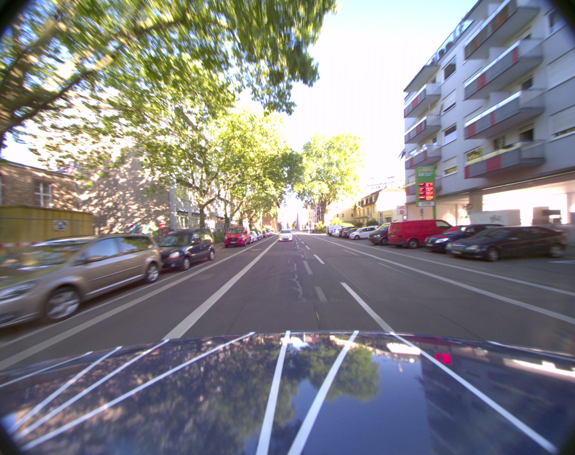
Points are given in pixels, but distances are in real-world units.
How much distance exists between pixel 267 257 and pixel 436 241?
950cm

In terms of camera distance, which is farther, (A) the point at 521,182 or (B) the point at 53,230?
(A) the point at 521,182

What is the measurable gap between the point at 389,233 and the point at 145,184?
2560 cm

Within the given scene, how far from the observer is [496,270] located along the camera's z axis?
24.1 ft

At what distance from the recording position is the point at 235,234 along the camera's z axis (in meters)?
19.0

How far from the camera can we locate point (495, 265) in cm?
808

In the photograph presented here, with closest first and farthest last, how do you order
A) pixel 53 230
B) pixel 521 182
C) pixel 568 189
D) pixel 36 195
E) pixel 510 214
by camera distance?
pixel 53 230, pixel 521 182, pixel 510 214, pixel 568 189, pixel 36 195

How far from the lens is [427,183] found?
646 inches

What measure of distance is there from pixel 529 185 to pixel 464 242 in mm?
8360

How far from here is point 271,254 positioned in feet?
43.0

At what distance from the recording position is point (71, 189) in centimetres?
2223

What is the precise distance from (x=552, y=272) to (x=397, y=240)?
23.9 ft

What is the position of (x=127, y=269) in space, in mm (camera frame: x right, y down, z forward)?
(-4376, 1061, 5467)

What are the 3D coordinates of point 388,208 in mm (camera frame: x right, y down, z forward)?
(24202, -5249, 48731)

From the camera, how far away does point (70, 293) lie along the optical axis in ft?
13.0

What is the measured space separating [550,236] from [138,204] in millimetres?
31664

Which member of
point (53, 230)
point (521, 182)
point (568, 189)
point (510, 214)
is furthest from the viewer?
point (568, 189)

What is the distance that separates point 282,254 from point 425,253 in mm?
8444

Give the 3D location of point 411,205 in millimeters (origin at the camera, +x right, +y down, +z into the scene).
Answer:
(14628, -2868, 24065)

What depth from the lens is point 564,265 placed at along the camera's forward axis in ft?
24.6

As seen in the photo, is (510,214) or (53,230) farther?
(510,214)

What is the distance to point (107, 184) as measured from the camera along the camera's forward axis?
75.2 feet

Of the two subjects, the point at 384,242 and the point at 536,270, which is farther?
the point at 384,242
